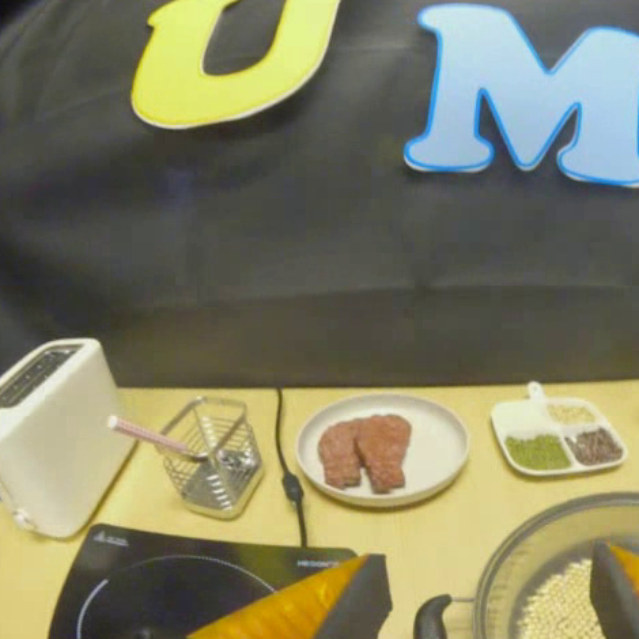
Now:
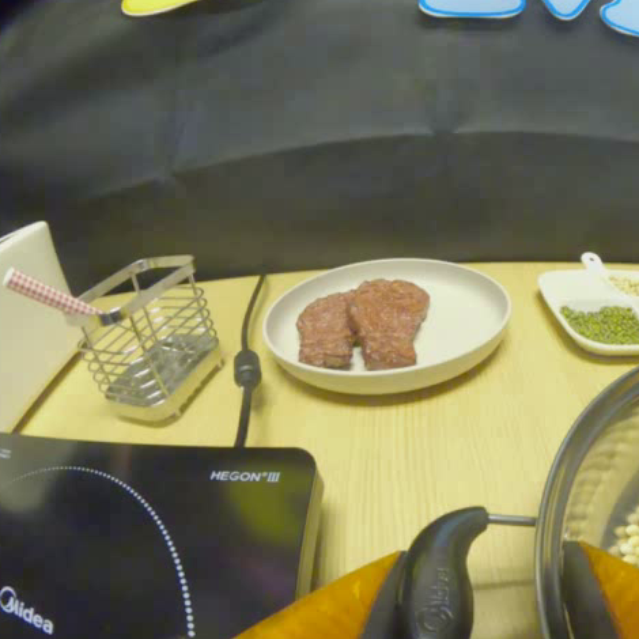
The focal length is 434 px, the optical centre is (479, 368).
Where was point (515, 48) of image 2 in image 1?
[483, 199]
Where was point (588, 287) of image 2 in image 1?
[528, 417]
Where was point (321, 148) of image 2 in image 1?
[325, 295]
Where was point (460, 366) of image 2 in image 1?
[435, 488]
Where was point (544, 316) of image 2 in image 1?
[494, 445]
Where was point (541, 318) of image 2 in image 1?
[492, 447]
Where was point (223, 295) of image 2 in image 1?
[247, 407]
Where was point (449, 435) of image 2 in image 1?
[428, 535]
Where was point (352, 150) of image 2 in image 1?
[350, 298]
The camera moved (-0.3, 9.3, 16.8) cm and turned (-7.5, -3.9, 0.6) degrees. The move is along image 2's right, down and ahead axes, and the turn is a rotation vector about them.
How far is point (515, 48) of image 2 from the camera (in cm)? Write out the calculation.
Same point in image 1: (483, 199)
Lens distortion: too large to triangulate
Estimated depth ≈ 36.8 cm
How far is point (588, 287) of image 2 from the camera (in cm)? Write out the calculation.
Same point in image 1: (528, 417)
Lens distortion: too large to triangulate
Estimated depth ≈ 44.5 cm
